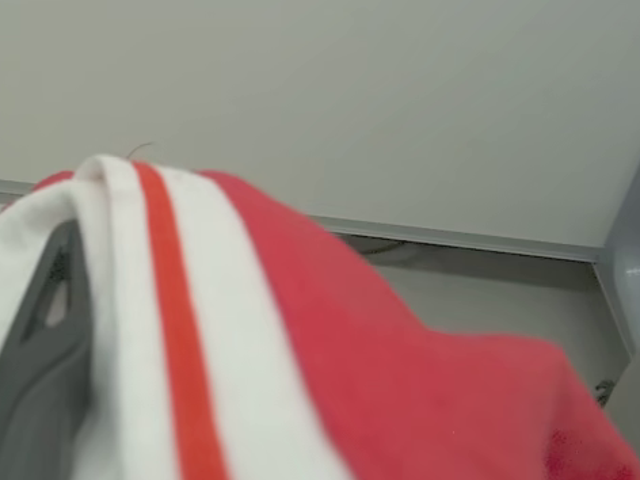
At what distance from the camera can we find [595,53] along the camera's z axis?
0.651 m

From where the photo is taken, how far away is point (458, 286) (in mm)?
843

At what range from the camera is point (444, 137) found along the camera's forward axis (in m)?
0.710

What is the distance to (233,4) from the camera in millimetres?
624

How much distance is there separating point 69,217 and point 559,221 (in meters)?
0.731

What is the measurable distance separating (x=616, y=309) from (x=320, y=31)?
397 mm

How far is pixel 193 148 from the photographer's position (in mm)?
729

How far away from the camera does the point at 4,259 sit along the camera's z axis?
9.0 cm

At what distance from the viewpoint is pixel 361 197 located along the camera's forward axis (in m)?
0.762

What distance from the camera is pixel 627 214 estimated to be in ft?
2.484

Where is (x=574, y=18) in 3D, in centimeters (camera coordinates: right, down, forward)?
(20.5, -18.6, 63.0)

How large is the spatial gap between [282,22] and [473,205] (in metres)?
0.280

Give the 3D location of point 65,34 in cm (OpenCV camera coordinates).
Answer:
(-25.7, -21.6, 64.3)

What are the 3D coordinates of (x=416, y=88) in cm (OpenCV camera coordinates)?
(8.6, -14.3, 67.5)

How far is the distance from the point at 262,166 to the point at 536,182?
0.266m

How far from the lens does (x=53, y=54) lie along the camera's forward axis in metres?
0.659

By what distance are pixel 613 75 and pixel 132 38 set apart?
0.434 m
